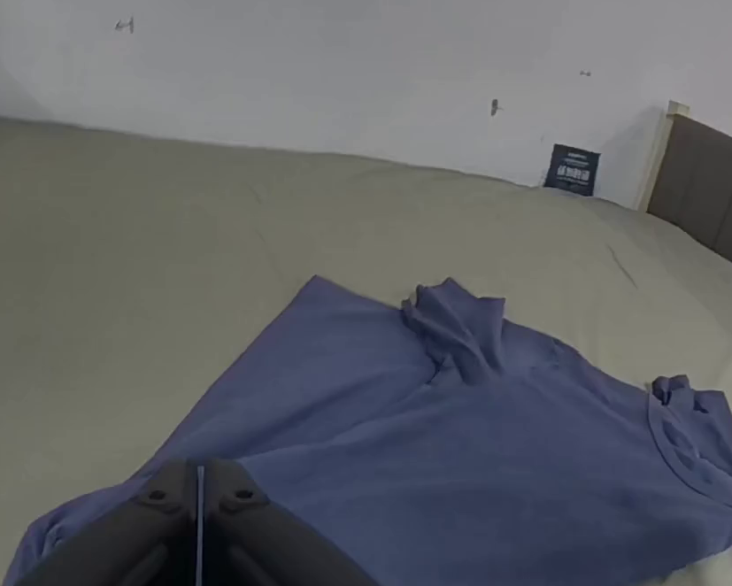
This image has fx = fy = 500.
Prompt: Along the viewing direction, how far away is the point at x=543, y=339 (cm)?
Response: 63.3 centimetres

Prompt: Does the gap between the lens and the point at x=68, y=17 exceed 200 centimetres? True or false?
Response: false

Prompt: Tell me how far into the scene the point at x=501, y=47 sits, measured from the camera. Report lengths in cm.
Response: 122.6 centimetres

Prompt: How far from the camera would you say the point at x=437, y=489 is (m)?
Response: 0.398 metres

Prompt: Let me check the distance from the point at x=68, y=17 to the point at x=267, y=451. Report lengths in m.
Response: 1.179 metres

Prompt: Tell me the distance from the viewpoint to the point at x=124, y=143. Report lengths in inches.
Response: 38.1 inches

